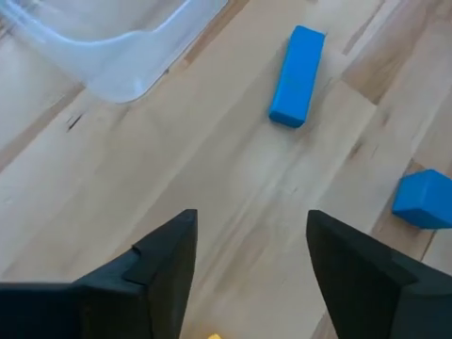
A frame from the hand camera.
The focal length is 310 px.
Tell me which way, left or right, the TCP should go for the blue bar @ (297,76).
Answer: right
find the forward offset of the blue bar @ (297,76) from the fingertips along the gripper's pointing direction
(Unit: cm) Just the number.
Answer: 13.6
